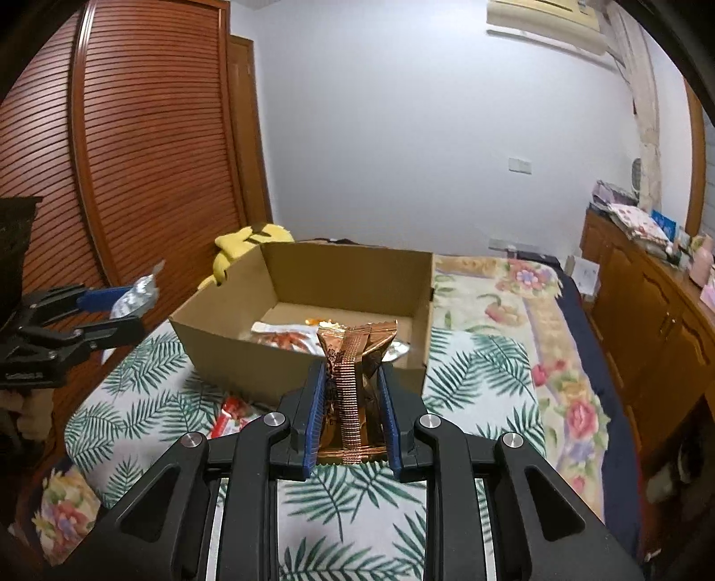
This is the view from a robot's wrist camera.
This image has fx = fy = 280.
How far away from the viewer does the point at (x=396, y=116) sit in m? Leave out the unit. Answer: 1.560
Could you estimate how far the point at (x=391, y=71) is from the camera in m? Leave out the unit. Answer: 1.376
I want the depth gap: how far behind the point at (x=507, y=426) is the point at (x=507, y=298) in m? Leave out the unit. Answer: 0.681
